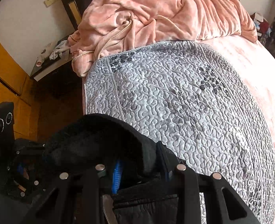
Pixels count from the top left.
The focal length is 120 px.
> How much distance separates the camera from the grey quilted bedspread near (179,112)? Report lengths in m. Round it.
0.41 m from the camera.
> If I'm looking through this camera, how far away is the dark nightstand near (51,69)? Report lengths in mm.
The dark nightstand near (51,69) sits about 779 mm away.
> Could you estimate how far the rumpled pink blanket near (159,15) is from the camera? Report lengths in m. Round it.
Estimated at 0.43 m.
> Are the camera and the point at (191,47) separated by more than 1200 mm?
Nope.
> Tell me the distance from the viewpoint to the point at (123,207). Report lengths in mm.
Somewhere near 270 mm.
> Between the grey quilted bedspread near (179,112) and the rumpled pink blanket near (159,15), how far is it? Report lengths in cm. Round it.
approx 46 cm
